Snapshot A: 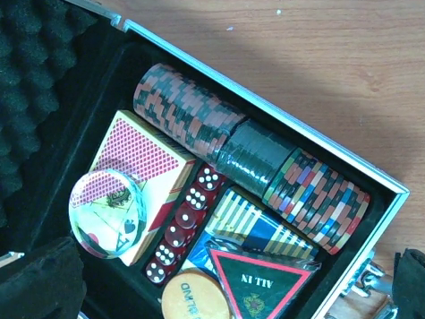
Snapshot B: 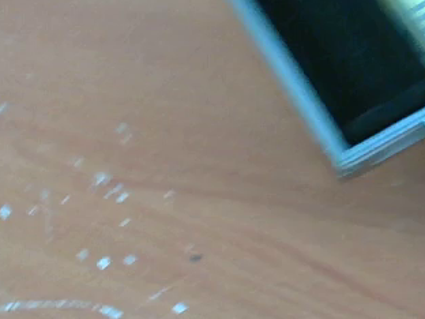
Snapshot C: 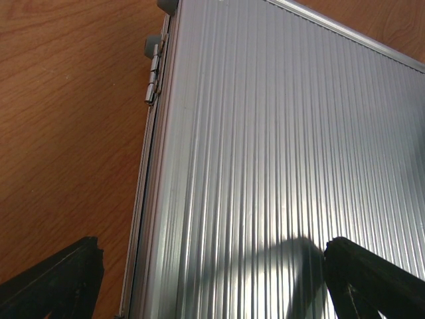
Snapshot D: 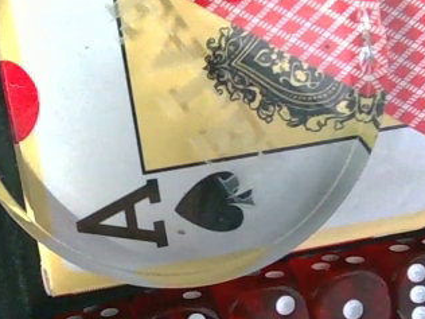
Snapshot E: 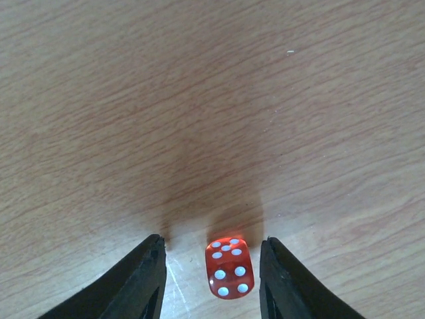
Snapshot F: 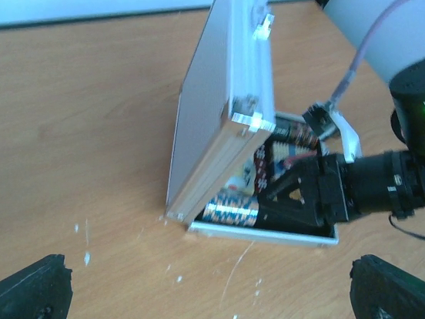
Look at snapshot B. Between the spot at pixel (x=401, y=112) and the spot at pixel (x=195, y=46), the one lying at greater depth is the spot at pixel (x=195, y=46).
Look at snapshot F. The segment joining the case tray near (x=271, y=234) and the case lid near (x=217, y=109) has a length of 227 millimetres.
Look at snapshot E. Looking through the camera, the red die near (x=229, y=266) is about 88 millimetres away.
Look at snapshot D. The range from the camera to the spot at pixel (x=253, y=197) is 83 millimetres.
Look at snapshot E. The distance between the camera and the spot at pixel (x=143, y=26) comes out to 86 millimetres.
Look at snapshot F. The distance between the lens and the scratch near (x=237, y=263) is 384 millimetres.
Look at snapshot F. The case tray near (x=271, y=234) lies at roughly 386 millimetres from the camera.
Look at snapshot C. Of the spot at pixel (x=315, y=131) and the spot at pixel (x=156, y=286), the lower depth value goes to the spot at pixel (x=156, y=286).
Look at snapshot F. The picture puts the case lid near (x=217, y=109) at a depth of 215 millimetres.
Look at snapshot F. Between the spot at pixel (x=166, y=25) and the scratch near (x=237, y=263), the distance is 441 millimetres.
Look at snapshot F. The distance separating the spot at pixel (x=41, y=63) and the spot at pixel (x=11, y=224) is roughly 249 millimetres.
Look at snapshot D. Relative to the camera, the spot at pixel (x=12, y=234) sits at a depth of 89 millimetres.
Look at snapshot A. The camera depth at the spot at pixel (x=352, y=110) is 213 millimetres.
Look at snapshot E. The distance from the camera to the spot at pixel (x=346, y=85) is 91 millimetres.
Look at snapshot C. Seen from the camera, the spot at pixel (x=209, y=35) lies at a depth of 100 millimetres.
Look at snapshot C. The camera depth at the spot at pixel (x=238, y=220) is 84 millimetres.
